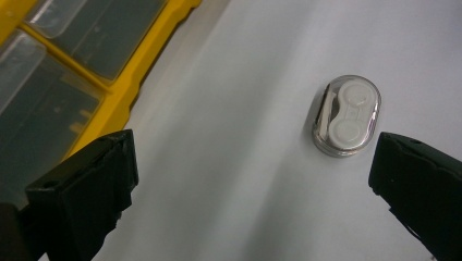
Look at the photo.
Q: Determine the length of the case. [inches] Number only.
A: 2.5
Q: How wide should I open the fingers to get around the case, in inches? Number only.
A: 1.6
